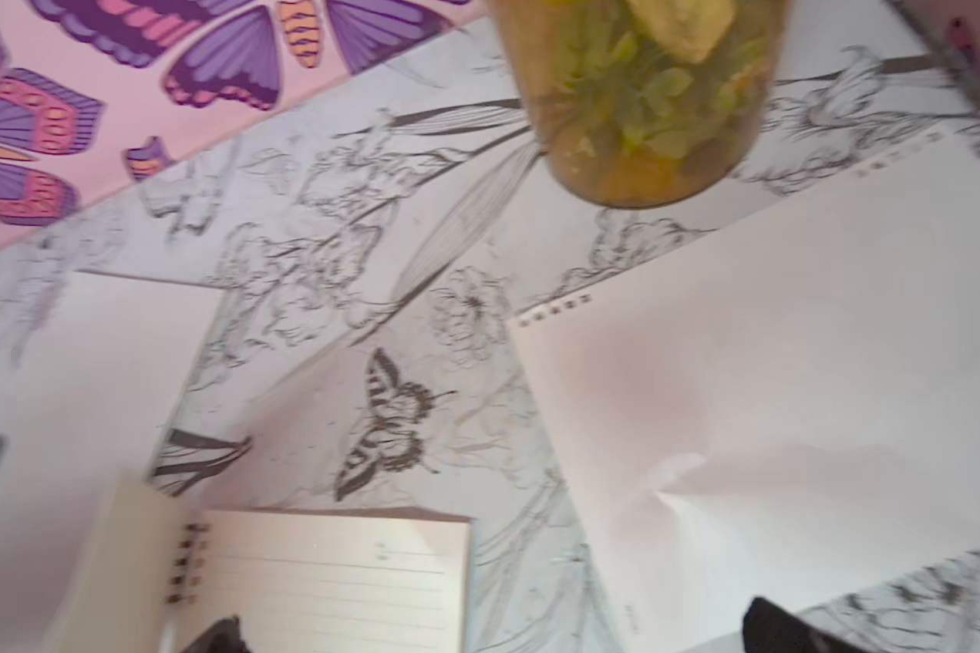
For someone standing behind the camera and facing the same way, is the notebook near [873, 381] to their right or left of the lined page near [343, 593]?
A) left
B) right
B) right
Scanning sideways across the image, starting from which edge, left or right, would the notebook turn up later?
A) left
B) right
A) left
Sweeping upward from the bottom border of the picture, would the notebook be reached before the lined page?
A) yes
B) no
B) no
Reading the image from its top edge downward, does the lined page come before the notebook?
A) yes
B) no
B) no
